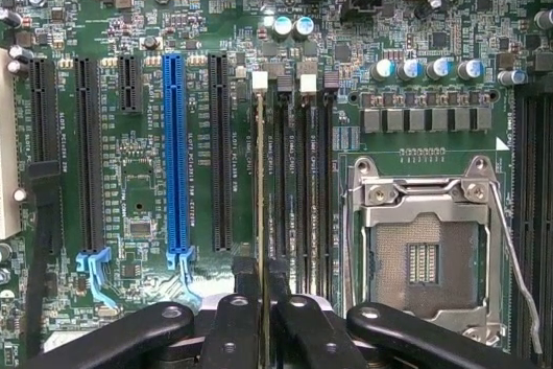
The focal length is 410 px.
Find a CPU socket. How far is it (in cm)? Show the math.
Position in the image: (424, 253)
Opposite edges: (350, 252), (502, 250)
Size in the image = sqrt((502 - 350)^2 + (252 - 250)^2) = 152 px
True size: about 7.3 cm
Distance from the camera = focal length * true size / size in the image = 410 * 7.3 / 152 = 19.7 cm
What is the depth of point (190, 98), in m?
0.194
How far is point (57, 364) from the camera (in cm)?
7.8
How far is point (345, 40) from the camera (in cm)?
19.2
